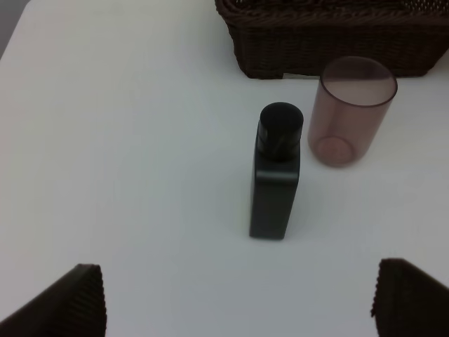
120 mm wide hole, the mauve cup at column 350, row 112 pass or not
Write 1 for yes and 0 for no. 1
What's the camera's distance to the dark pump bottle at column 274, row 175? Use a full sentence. From the viewpoint of this photo, the dark pump bottle at column 274, row 175 is 313 mm away.
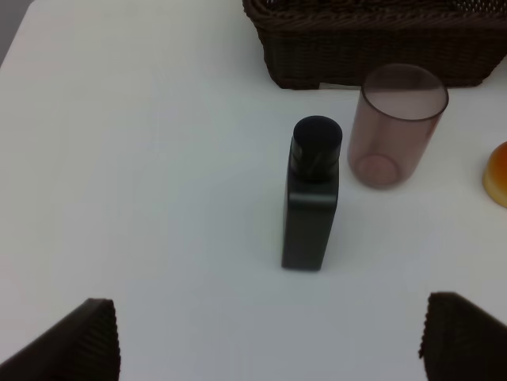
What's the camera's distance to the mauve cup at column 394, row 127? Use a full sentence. From the viewpoint of this photo, the mauve cup at column 394, row 127 is 366 mm away.
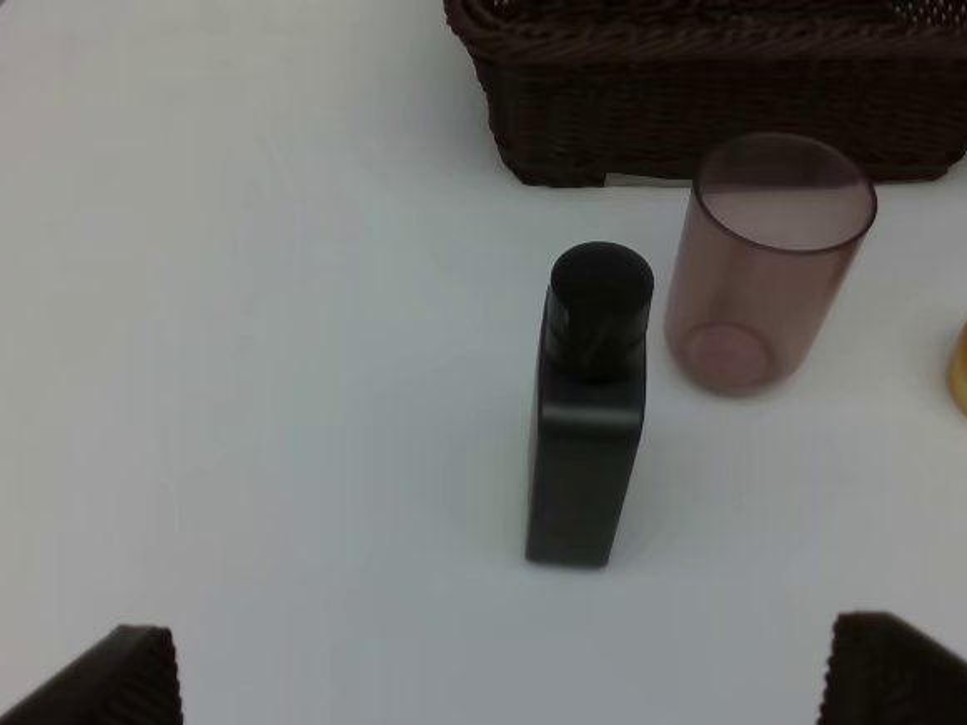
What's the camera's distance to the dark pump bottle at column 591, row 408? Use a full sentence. From the viewpoint of this photo, the dark pump bottle at column 591, row 408 is 313 mm away.
